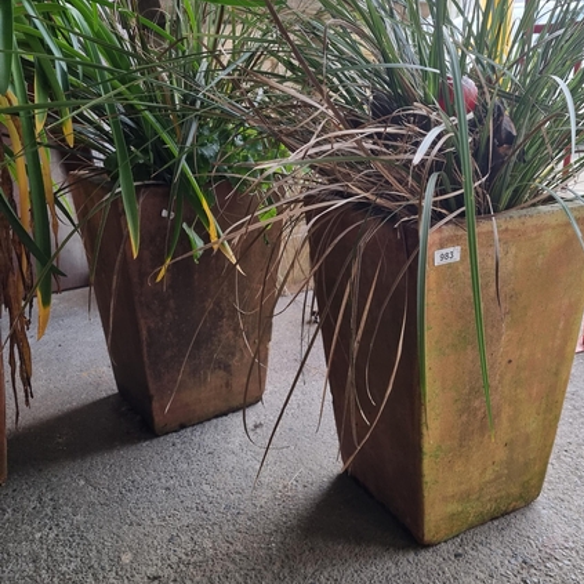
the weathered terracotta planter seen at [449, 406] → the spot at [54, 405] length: 1.10 m
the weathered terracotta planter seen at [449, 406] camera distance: 1.75 m
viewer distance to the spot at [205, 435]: 2.21 m
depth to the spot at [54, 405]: 2.36 m
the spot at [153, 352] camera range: 2.16 m
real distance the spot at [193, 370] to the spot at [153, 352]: 0.11 m
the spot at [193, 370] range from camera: 2.22 m
